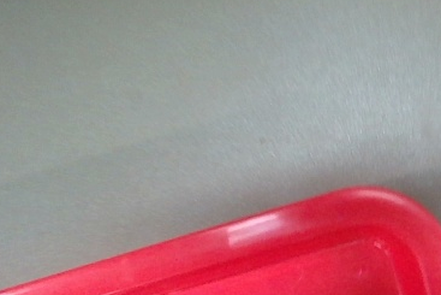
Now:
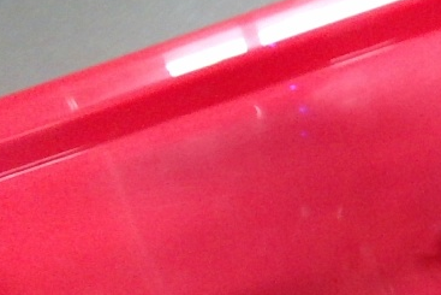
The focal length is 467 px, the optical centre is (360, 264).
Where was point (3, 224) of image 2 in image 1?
out of view
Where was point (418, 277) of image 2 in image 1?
out of view
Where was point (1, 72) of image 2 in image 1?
out of view
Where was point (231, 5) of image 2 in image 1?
[94, 241]
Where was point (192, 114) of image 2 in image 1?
out of view
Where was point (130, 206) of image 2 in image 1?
out of view
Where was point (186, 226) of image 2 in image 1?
out of view
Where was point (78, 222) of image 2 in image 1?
out of view
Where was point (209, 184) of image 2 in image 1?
out of view
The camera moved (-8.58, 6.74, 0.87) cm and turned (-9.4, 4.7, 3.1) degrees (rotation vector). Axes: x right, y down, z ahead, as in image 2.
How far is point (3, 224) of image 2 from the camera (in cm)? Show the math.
Match in image 1: out of view, so can't triangulate
Estimated depth ≈ 20.3 cm
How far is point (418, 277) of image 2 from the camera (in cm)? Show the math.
Match in image 1: out of view, so can't triangulate
Estimated depth ≈ 23.4 cm
